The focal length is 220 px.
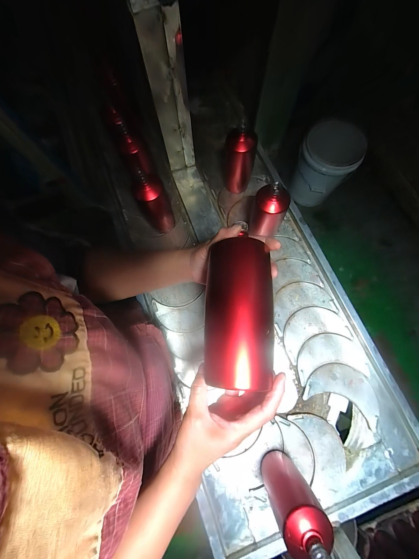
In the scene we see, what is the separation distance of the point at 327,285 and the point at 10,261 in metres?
0.66

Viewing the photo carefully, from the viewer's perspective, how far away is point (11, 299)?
16.3 cm

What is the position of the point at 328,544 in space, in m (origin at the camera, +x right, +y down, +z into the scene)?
(0.183, 0.406, 0.332)

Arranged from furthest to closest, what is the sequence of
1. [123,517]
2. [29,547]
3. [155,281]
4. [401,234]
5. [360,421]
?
[401,234] > [360,421] > [155,281] > [123,517] > [29,547]

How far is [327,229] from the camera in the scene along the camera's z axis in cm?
140.2

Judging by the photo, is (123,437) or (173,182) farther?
(173,182)

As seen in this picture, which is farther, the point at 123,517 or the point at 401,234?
the point at 401,234

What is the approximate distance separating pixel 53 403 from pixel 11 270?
11.3 centimetres

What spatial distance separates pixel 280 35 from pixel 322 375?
90.0cm

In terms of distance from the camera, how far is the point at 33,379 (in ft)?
0.54

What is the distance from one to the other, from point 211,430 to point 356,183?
1454 millimetres

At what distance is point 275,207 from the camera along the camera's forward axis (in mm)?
484

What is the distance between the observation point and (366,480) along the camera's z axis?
1.626 feet

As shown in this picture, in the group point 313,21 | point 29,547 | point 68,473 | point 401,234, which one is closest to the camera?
point 29,547

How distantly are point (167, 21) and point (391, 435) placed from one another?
3.206ft

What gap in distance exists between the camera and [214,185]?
0.69 metres

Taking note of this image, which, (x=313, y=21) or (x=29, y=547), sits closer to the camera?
(x=29, y=547)

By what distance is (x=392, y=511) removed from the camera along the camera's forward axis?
952mm

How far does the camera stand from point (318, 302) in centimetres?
59.6

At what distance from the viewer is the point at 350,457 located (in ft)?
1.68

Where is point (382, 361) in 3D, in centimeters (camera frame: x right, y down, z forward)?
(43.2, 20.5, 54.2)

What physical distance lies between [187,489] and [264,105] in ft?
3.65

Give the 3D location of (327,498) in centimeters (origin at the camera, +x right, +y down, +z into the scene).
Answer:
(26.3, 48.8, 48.4)
